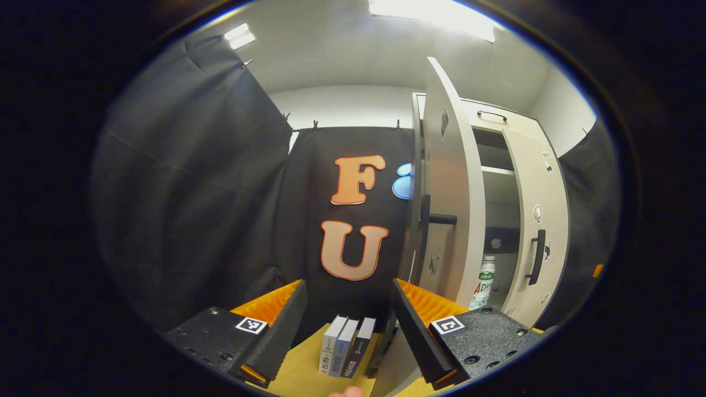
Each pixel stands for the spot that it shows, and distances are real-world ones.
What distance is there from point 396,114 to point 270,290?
1601mm

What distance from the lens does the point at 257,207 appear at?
66.7 cm

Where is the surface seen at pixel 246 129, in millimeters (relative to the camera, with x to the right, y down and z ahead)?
(-424, -330, 566)

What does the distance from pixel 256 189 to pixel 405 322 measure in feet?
2.379

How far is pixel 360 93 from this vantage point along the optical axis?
1.411 meters

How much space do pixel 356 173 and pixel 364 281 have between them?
58.7cm

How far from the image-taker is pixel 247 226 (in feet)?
1.988

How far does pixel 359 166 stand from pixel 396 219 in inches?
14.02

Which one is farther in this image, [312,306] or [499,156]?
[312,306]

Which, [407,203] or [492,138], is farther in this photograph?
[407,203]

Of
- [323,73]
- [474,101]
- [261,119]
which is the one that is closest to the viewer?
[474,101]

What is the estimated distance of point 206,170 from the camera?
0.407m

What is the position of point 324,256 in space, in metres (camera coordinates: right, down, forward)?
(-0.127, 0.292, 0.776)

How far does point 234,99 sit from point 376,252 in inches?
37.10

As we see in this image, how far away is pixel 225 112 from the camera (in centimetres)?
43.3

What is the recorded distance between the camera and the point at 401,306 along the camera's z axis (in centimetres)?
10.5

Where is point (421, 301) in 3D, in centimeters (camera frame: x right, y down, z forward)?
(5.0, 8.1, 9.9)

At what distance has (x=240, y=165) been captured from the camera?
1.867 ft

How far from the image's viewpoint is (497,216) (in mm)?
528

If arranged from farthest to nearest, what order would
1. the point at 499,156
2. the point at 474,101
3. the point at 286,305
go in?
the point at 499,156 > the point at 474,101 > the point at 286,305

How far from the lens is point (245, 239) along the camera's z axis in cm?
58.8

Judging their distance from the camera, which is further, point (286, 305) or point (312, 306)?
point (312, 306)

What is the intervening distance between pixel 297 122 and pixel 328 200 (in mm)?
715
